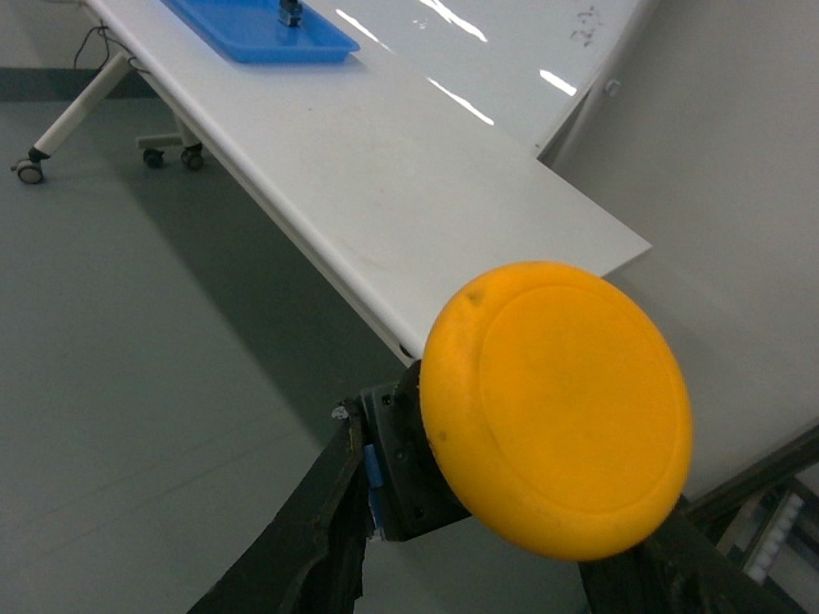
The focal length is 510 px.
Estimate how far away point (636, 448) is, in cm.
6.3
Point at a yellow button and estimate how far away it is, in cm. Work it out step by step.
Position in the image: (556, 409)
Endpoints: (499, 269), (613, 553)
Size in pixels = √((613 − 499)² + (553 − 269)²) = 306 px
True size ≈ 3.8 cm
Distance from the camera = focal length × true size / size in pixels = 510 × 3.8 / 306 = 6.3 cm
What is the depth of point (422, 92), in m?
0.916
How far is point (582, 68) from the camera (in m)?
0.842
